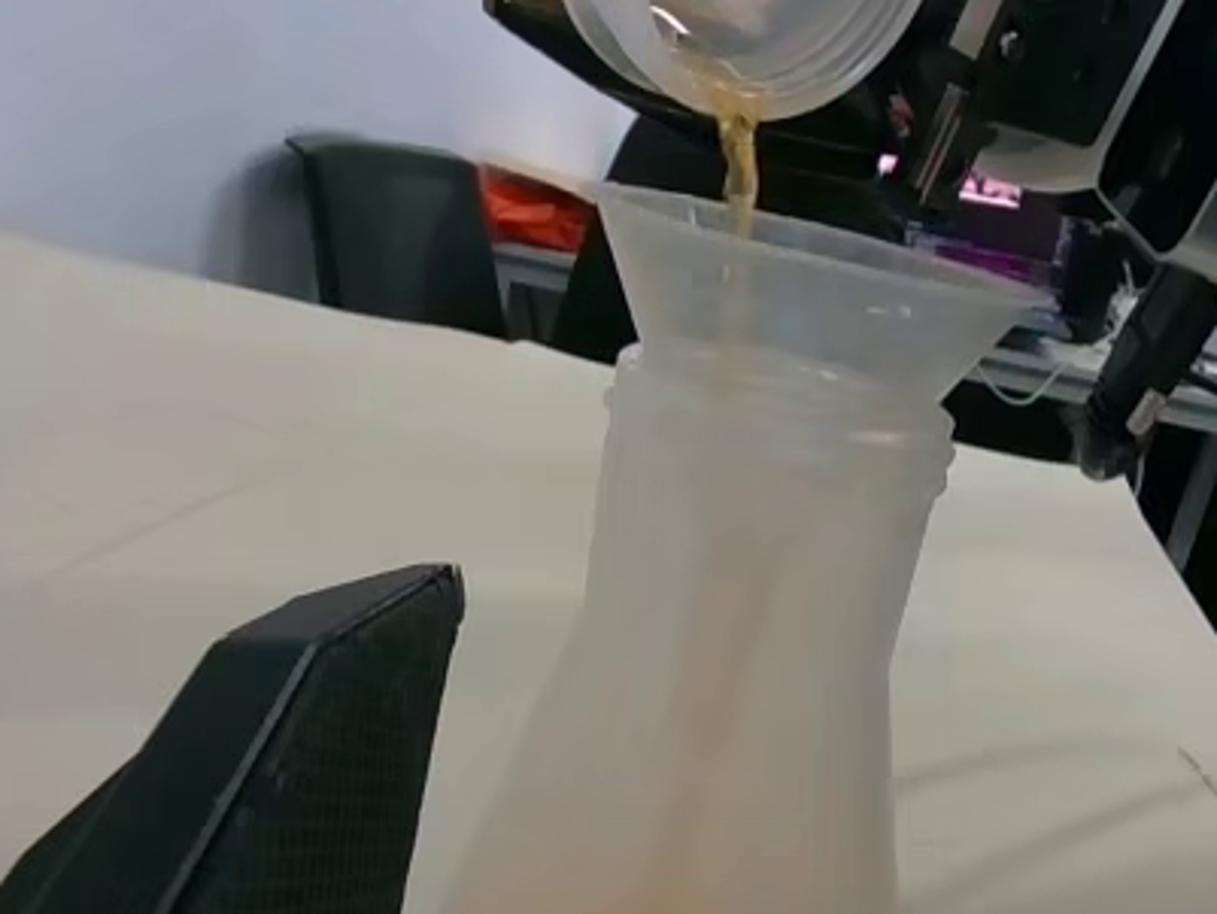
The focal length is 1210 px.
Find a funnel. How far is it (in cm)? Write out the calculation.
Pixel: (866, 308)
Edges: (620, 266), (1003, 333)
Apparent size = sqrt((1003 - 620)**2 + (333 - 266)**2) = 389 px
Actual size ~ 4.5 cm
Distance from the camera = focal length * actual size / apparent size = 1210 * 4.5 / 389 = 14.0 cm
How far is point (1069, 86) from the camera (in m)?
0.179
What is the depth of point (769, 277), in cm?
13.1
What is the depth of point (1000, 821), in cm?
34.6
